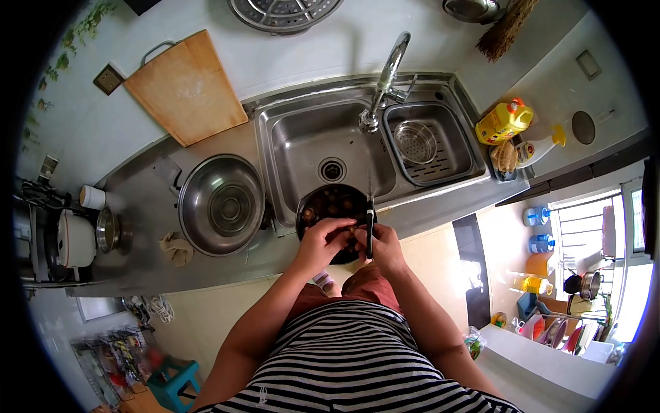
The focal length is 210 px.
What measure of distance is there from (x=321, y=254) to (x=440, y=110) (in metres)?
0.790

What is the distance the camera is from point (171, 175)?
551mm

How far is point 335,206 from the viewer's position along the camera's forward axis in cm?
54.5

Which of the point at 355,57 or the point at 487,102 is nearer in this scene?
the point at 355,57

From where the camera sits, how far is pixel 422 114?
78.8 centimetres

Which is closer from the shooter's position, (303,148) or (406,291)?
(406,291)

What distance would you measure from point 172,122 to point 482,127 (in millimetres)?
1029

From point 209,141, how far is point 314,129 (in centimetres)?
40.9

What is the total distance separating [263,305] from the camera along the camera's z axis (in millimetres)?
327

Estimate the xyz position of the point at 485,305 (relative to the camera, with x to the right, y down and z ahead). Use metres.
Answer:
(1.231, 0.809, 1.289)

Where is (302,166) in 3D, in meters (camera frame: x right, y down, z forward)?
(-0.127, -0.159, 0.785)

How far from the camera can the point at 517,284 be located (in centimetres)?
144.4

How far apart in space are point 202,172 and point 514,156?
3.503 feet

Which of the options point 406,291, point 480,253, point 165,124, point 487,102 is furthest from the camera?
point 480,253

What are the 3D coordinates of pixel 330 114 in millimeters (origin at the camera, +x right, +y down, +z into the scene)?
(-22, -330, 700)

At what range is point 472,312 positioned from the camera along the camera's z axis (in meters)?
1.271

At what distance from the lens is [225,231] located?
538 mm

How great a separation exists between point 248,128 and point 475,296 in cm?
180.5

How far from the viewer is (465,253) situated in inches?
52.84

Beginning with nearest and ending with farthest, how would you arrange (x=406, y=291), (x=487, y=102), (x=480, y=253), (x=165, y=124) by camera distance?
(x=406, y=291)
(x=165, y=124)
(x=487, y=102)
(x=480, y=253)

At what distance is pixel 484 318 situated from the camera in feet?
4.161

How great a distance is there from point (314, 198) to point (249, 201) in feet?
0.631

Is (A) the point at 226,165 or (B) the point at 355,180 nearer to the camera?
(A) the point at 226,165
